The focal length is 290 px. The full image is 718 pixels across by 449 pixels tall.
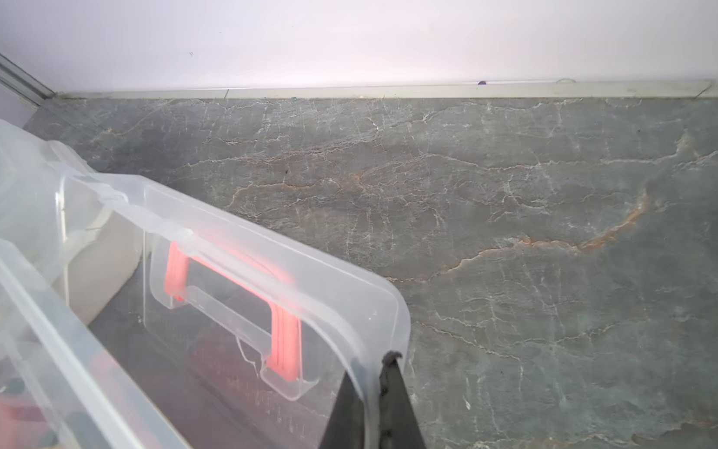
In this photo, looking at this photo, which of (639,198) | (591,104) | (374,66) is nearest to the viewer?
(639,198)

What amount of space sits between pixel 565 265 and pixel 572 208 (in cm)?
4.9

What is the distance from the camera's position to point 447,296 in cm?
24.2

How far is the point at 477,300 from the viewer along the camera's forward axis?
0.24 metres

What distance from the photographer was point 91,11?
386 millimetres

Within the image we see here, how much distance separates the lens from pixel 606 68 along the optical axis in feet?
0.86

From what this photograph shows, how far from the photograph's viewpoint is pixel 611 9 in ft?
0.74

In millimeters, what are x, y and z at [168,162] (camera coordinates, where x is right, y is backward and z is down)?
(-256, -398, -79)

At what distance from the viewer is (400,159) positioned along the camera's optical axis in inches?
12.04

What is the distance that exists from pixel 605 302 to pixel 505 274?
2.68 inches

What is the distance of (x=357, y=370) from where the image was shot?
8.4cm

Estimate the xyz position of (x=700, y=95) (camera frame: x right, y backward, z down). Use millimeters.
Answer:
(306, -251, -108)

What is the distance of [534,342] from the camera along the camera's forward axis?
216mm

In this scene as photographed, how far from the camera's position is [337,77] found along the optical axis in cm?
36.2

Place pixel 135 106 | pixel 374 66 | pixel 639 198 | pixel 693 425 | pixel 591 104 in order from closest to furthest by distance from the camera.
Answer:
1. pixel 693 425
2. pixel 639 198
3. pixel 591 104
4. pixel 374 66
5. pixel 135 106

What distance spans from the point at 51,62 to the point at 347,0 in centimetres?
55.7

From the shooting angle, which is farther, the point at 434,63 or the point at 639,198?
the point at 434,63

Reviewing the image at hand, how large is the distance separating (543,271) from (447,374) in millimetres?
107

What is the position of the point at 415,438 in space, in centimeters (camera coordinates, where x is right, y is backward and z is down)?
(1.2, -6.5, 4.3)

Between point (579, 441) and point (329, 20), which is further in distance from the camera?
point (329, 20)

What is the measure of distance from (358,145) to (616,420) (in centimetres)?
29.5

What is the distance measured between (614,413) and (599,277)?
0.276ft
